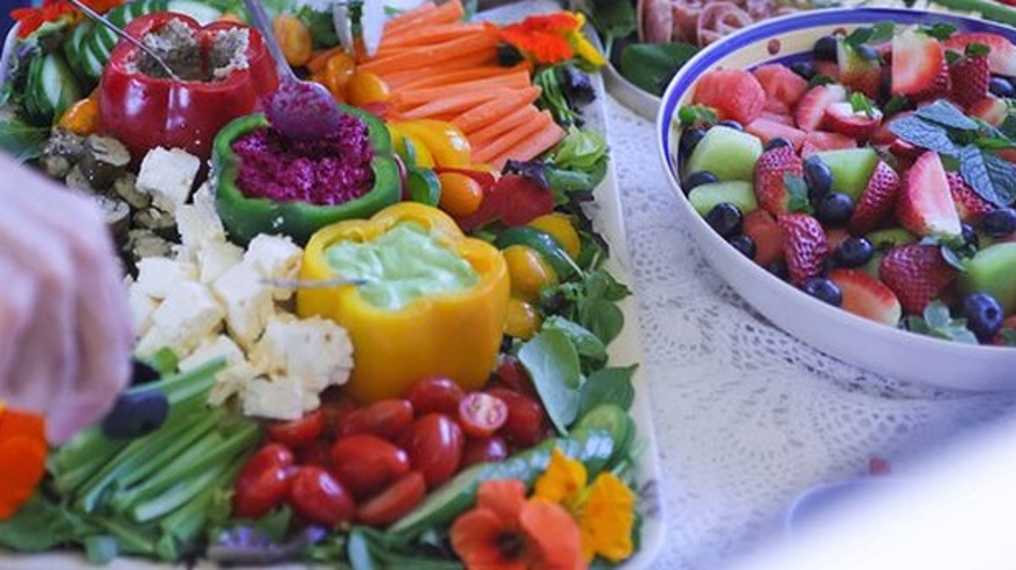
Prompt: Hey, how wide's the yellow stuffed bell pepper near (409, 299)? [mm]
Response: 94 millimeters

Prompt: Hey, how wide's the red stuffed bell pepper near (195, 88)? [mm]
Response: 92 millimeters

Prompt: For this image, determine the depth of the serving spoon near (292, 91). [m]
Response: 1.084 meters

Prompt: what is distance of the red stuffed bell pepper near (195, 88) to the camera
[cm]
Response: 111.8 centimeters

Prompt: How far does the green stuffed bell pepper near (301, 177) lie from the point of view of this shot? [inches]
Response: 42.3 inches

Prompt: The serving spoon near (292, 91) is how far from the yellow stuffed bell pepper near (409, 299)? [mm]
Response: 139 millimeters

